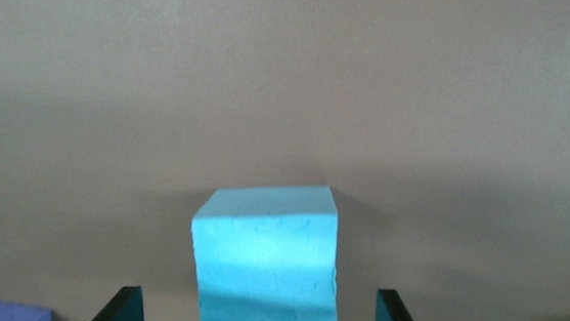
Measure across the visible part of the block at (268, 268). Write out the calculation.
Physical size ≈ 5.8 cm
Endpoints: (197, 270), (336, 268)
Size in the image = √((336 − 197)² + (270 − 268)²) = 139 px
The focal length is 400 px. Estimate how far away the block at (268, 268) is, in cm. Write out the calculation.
Distance from the camera = focal length × physical size / size in the image = 400 × 5.8 / 139 = 16.7 cm
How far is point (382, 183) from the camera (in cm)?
21.5
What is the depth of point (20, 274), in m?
0.23
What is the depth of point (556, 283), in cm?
21.9
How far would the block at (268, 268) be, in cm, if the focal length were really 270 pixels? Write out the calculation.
Distance from the camera = focal length × physical size / size in the image = 270 × 5.8 / 139 = 11.3 cm
